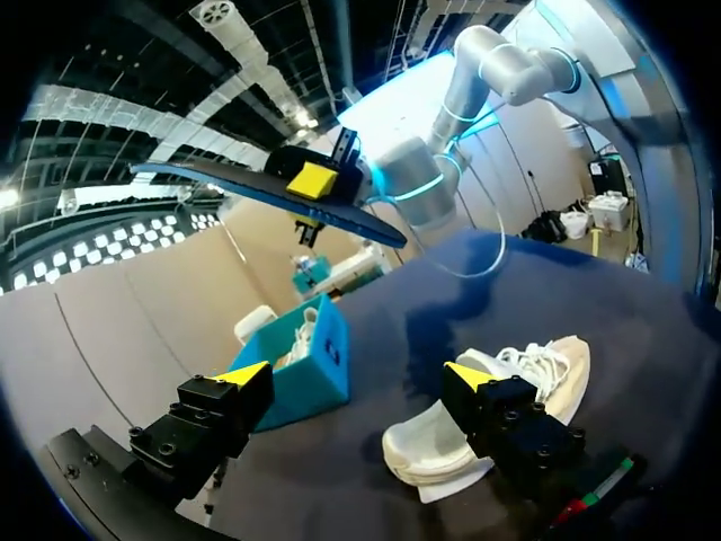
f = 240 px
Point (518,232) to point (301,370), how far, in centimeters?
247.2
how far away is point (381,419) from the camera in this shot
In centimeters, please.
35.5
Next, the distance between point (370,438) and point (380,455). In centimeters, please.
4.3
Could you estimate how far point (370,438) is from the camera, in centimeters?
32.4
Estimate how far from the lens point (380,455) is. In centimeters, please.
28.4
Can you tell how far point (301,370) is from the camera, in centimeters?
40.8
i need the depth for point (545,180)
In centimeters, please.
177.7
